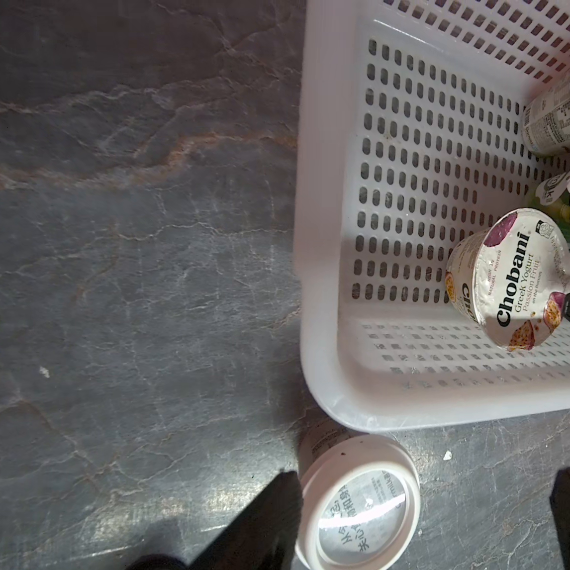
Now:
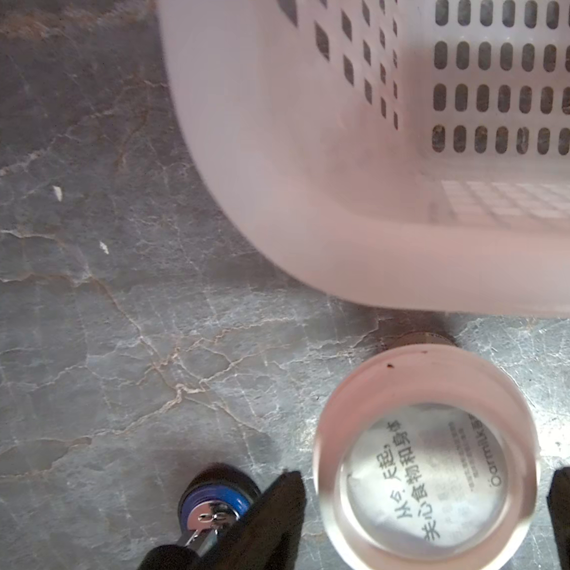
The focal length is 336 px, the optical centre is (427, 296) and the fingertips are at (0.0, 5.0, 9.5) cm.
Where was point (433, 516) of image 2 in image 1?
[364, 535]
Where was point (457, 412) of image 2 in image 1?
[377, 471]
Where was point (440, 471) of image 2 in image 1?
[367, 508]
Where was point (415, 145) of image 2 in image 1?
[343, 296]
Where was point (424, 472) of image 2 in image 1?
[358, 511]
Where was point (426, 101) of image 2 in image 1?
[349, 269]
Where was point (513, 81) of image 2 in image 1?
[400, 261]
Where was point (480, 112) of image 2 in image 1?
[381, 277]
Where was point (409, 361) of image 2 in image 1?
[353, 449]
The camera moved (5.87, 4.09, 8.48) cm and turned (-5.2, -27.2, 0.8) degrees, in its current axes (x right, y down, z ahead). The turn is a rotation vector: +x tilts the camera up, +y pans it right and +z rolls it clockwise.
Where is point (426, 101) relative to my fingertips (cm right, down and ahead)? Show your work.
Same point in image 1: (349, 269)
Lens distortion: small
Corrected for the turn = (349, 269) rotated by (5.2, 27.2, -0.8) degrees = (511, 237)
Shift in y = 237 - 101 = 136 px
Pixels from centre = 237 - 296 = -59 px
Depth = (focal length × move down - pixels from centre × move ahead) / shift = (336 × 4.09 - (-59) × 8.48) / 136 = (1374.24 - (-500.32)) / 136 = 1874.56 / 136 = 13.8 cm
Right of the camera ≈ -0.1 cm
Down from the camera ≈ -7.5 cm
Offset = (right, down, depth) - fingertips = (-0.1, -7.5, 13.8) - (0.0, 5.0, 9.5) = (-0.1, -12.5, 4.3) cm
Between the fingers? no
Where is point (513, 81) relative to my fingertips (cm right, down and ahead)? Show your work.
Same point in image 1: (400, 261)
Lens distortion: small
Corrected for the turn = (400, 261) rotated by (5.2, 27.2, -0.8) degrees = (567, 224)
Shift in y = 224 - 81 = 143 px
Pixels from centre = 224 - 296 = -72 px
Depth = (focal length × move down - pixels from centre × move ahead) / shift = (336 × 4.09 - (-72) × 8.48) / 143 = (1374.24 - (-610.56)) / 143 = 1984.8 / 143 = 13.9 cm
Right of the camera ≈ 3.5 cm
Down from the camera ≈ -8.4 cm
Offset = (right, down, depth) - fingertips = (3.5, -8.4, 13.9) - (0.0, 5.0, 9.5) = (3.5, -13.4, 4.4) cm
Between the fingers? no
